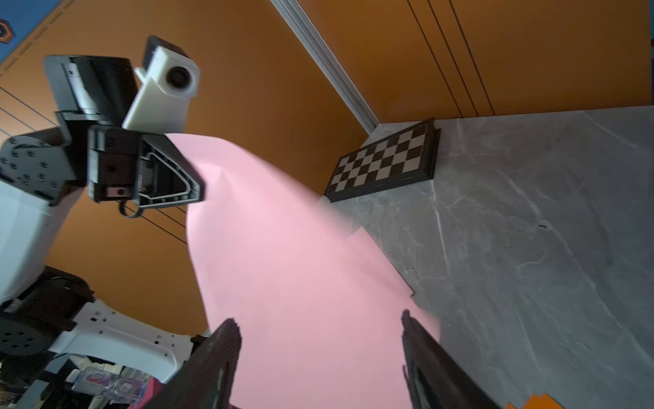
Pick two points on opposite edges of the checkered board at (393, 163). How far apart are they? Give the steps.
True size ≈ 32.2 cm
Opposite edges: (324, 194), (437, 145)
Size in pixels = √((437 - 324)² + (194 - 145)²) = 123 px
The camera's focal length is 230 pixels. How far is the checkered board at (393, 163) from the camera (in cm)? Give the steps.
Depth = focal length · true size / size in pixels = 230 · 32.2 / 123 = 60.2 cm
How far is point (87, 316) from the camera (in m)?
0.375
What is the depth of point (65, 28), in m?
0.513
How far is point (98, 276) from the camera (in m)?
0.637
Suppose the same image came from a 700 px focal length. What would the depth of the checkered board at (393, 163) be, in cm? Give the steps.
Depth = focal length · true size / size in pixels = 700 · 32.2 / 123 = 183.3 cm
